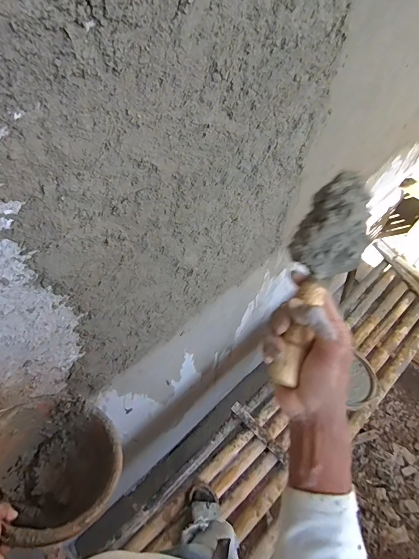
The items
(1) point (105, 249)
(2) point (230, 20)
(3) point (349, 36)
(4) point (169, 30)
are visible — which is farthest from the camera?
(3) point (349, 36)

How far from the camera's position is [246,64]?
0.634 m

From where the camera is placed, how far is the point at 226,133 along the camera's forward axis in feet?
2.376

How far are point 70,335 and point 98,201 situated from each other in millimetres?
410

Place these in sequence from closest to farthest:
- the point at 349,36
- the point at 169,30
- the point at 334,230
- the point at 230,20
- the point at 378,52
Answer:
the point at 334,230, the point at 169,30, the point at 230,20, the point at 349,36, the point at 378,52

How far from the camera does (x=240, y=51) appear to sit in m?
0.596

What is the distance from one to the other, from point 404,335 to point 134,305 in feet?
5.180

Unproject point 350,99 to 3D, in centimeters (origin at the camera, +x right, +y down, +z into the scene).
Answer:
(45.9, -58.7, 106.8)

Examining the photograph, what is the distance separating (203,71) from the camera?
22.44 inches

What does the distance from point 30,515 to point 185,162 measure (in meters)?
0.758

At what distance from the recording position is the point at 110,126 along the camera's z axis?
0.507 m

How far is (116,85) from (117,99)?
0.021 meters

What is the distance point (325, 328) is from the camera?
1.142ft

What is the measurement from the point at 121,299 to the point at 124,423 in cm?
106.9

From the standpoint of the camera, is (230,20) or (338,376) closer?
(338,376)

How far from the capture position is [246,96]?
69.5 centimetres

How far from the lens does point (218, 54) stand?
561mm

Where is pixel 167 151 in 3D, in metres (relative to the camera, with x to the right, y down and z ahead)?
(-0.082, -0.251, 0.635)

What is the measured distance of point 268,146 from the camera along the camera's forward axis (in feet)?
2.912

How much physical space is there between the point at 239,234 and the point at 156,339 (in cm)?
47.9

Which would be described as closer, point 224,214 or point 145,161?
point 145,161

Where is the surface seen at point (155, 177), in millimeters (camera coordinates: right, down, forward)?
(-110, -209, 660)

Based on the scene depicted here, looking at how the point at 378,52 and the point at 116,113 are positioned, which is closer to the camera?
the point at 116,113
